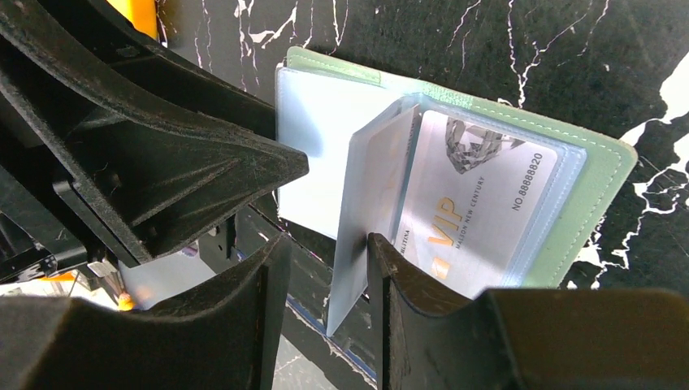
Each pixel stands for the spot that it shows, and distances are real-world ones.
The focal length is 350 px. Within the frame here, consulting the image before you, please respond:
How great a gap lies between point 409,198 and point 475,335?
130 mm

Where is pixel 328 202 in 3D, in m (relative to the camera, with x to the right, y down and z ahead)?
(-0.009, 0.002, 0.190)

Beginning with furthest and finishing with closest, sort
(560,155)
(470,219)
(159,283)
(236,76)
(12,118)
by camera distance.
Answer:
(159,283), (236,76), (470,219), (560,155), (12,118)

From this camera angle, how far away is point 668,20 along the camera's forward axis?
10.1cm

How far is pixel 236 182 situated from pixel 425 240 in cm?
9.3

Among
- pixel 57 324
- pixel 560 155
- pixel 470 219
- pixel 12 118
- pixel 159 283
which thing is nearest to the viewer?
pixel 57 324

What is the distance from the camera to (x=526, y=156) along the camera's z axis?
0.130m

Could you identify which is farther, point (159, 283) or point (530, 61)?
point (159, 283)

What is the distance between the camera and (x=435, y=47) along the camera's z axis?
145 mm

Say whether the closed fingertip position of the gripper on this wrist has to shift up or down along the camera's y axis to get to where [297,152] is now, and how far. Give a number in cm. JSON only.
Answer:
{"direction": "up", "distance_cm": 3.9}

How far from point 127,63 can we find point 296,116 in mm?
74

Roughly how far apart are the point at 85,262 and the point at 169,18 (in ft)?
0.668

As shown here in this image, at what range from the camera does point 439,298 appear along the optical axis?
7.7cm

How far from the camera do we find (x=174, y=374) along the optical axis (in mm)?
54

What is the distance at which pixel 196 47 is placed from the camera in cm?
24.7

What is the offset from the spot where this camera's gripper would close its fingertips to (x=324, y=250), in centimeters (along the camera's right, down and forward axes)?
(-0.6, 1.9, 9.7)

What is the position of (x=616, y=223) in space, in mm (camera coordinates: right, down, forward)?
(100, 9, 128)

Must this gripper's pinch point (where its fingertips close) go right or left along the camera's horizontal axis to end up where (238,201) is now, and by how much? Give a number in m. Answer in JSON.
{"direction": "left", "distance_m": 0.040}

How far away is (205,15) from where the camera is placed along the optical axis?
22.8 centimetres

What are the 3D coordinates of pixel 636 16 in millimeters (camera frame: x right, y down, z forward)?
(88, -55, 105)

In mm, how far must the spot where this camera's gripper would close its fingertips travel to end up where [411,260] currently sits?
55

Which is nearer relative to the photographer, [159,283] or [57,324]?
[57,324]

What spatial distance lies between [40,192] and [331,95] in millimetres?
113

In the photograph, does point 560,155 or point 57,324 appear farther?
point 560,155

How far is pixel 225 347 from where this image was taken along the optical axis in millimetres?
68

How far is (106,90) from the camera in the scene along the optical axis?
3.80 inches
